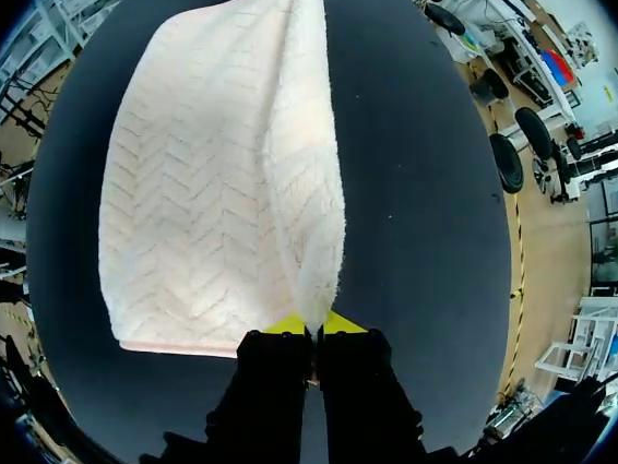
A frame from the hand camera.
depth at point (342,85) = 20.6 centimeters.
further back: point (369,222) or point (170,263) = Point (369,222).
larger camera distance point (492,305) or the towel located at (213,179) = Point (492,305).
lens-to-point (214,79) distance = 15.6 centimeters.
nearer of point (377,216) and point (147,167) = Point (147,167).
